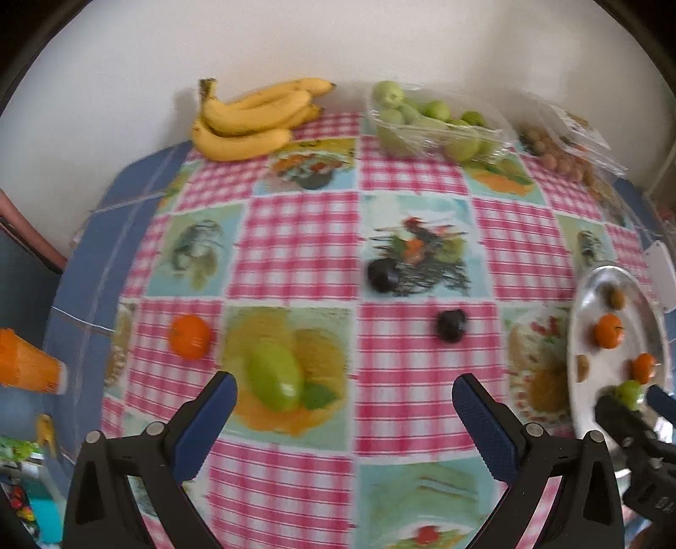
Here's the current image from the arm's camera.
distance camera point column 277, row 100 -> Approximately 26 cm
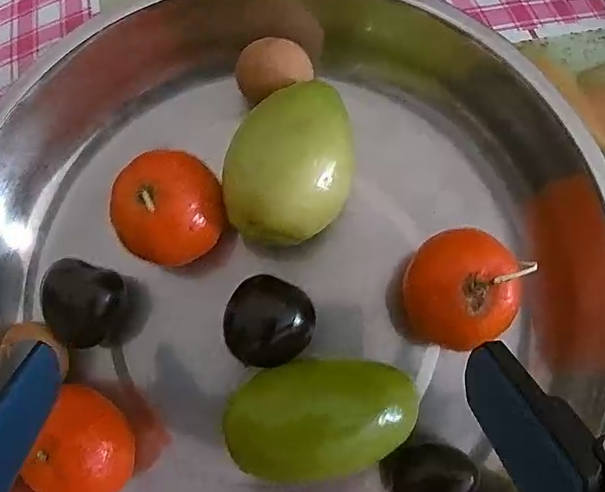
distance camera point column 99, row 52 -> Approximately 15 cm
